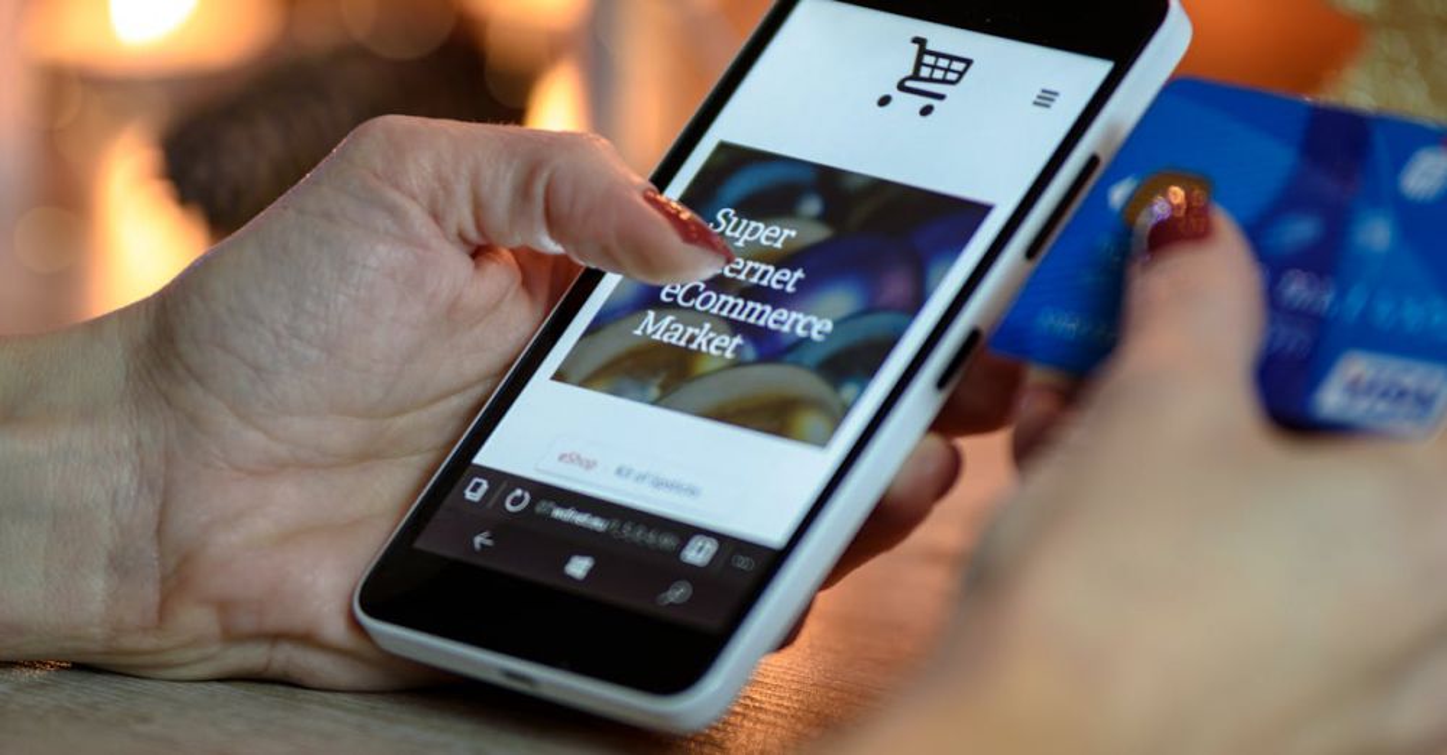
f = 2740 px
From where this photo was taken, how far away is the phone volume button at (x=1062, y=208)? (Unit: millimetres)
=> 369
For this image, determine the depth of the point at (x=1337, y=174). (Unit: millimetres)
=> 344
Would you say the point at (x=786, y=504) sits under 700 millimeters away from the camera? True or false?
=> true
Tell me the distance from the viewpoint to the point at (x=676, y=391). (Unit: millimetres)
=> 372
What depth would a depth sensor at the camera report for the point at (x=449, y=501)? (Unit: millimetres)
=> 371
